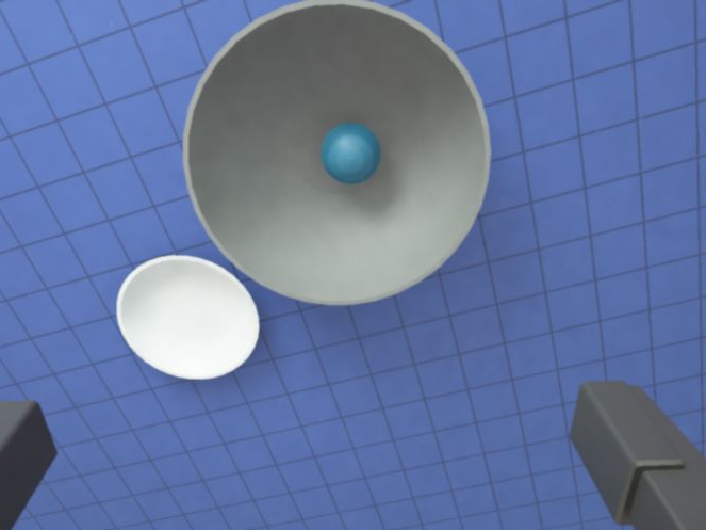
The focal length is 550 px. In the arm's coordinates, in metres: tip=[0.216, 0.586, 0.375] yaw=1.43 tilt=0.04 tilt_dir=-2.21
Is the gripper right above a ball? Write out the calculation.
Ball: at (350, 153)
Where the gripper would land: (344, 118)
Error right in the picture ≈ 0.004 m
Error up in the picture ≈ -0.015 m
Picture right, in the arm's axes = (cos(yaw), sin(yaw)) = (cos(1.43), sin(1.43)) = (0.140, 0.990)
Picture up, in the arm's axes = (-sin(yaw), cos(yaw)) = (-0.990, 0.140)
Move = error right · picture right + error up · picture up = 0.004 · (0.140, 0.990) + (-0.015) · (-0.990, 0.140) = (0.015, 0.002) m
Goal = tip + move = (0.216, 0.586) + (0.015, 0.002) = (0.231, 0.588) m
Length of the move = √(0.015² + 0.002²) = 0.015 m
Lined up (within 0.02 m)? 0.015 < 0.02, so yes
